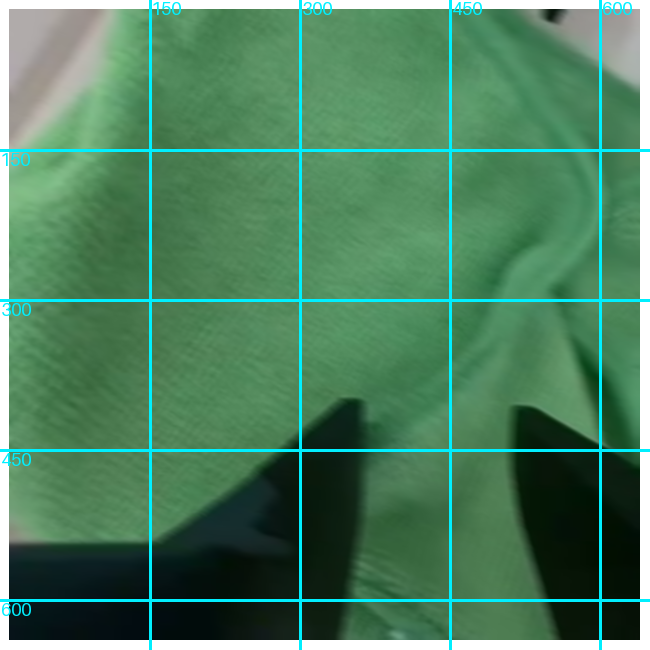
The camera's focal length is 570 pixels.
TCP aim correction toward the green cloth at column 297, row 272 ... 3.0 cm to the left and 2.3 cm up.
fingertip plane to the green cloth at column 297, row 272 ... 2.6 cm.
